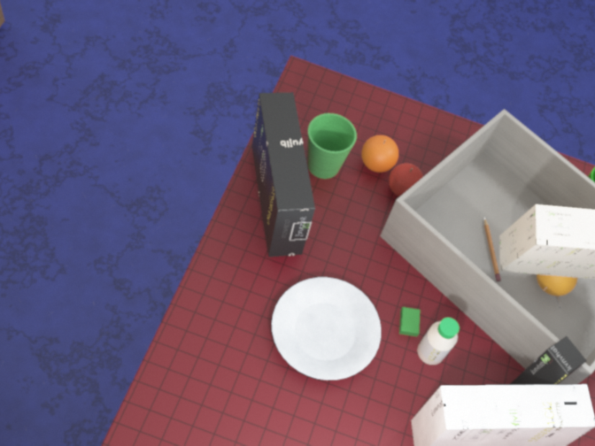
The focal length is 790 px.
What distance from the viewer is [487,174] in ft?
4.85

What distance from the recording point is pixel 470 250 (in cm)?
138.9

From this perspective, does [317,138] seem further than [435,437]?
Yes

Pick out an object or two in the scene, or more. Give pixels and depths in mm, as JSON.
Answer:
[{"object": "pencil", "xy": [491, 251], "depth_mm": 1384}, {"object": "plate", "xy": [326, 328], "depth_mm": 1277}, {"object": "box", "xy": [504, 416], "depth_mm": 1070}, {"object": "cup", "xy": [329, 139], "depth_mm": 1428}]

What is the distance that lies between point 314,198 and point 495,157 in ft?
1.20

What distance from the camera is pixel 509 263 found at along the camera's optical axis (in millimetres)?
1253

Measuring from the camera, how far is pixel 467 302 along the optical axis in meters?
1.30

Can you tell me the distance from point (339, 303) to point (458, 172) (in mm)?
360

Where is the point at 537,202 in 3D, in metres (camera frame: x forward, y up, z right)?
(1.462, 0.039, 0.449)

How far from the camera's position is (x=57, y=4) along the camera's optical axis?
9.047 feet

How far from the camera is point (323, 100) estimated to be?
152.2 centimetres

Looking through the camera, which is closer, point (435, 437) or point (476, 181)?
point (435, 437)

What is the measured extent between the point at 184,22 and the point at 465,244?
172.9 centimetres

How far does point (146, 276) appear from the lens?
2.29m

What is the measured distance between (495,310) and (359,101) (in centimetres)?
50.6

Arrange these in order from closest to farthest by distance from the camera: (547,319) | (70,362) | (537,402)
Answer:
1. (537,402)
2. (547,319)
3. (70,362)

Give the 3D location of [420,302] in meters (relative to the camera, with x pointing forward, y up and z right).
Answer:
(1.328, -0.134, 0.207)

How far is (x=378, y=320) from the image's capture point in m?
1.28
